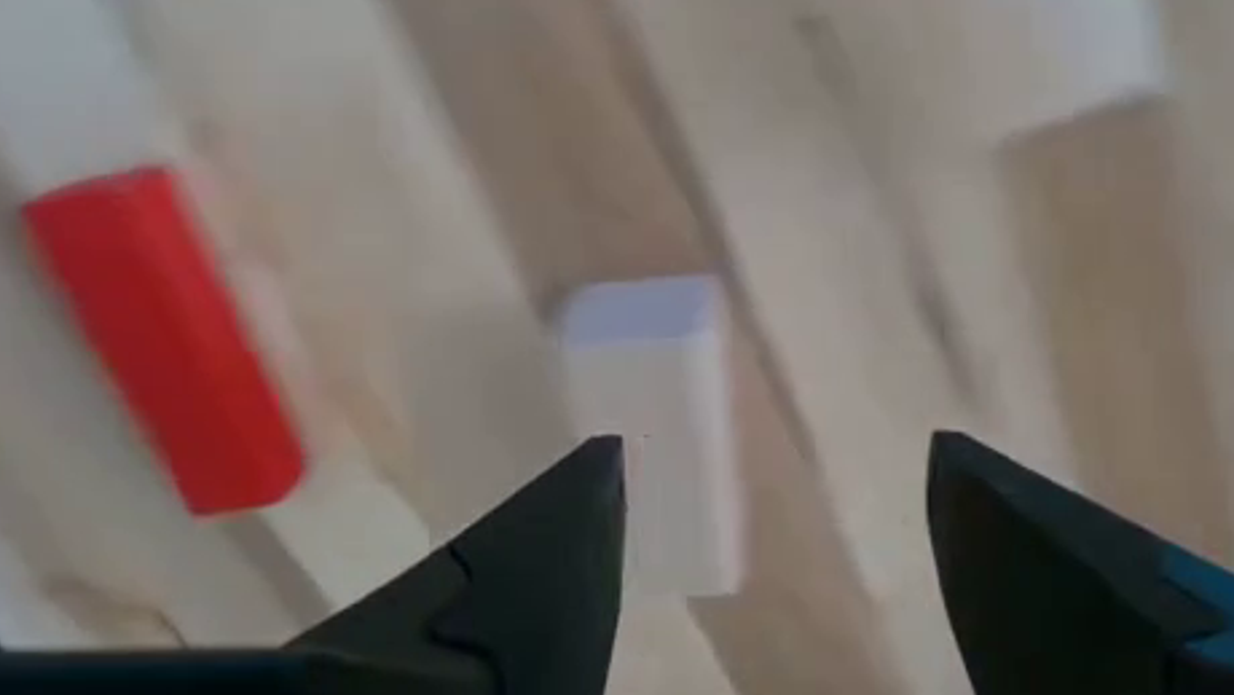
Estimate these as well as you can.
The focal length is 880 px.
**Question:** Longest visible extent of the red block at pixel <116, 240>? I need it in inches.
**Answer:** About 3.0 inches, I think.

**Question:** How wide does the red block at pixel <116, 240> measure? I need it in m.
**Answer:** Somewhere near 0.029 metres.

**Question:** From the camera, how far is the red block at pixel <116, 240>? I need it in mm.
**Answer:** It's roughly 171 millimetres from the lens.

